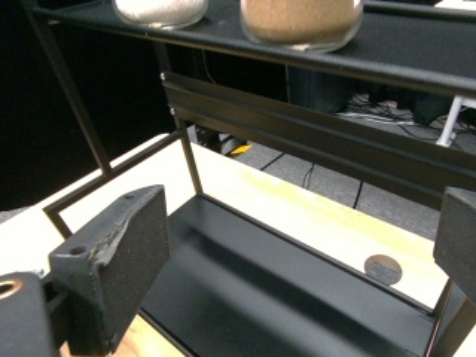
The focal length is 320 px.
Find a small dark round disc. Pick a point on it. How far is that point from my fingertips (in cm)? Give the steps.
Where the fingertips would meet: at (298, 197), depth ≈ 11.2 cm
Small dark round disc: at (381, 268), depth ≈ 38.2 cm
Ahead = object depth − fingertip depth = 38.2 − 11.2 = 27.0 cm
Right of the fingertips ≈ 11.9 cm
Down from the fingertips ≈ 10.0 cm
Total distance = √(ahead² + right² + down²) = √(27.0² + 11.9² + 10.0²) = 31.2 cm
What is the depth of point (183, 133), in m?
0.414
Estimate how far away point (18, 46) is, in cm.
96.1
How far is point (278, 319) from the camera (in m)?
0.326
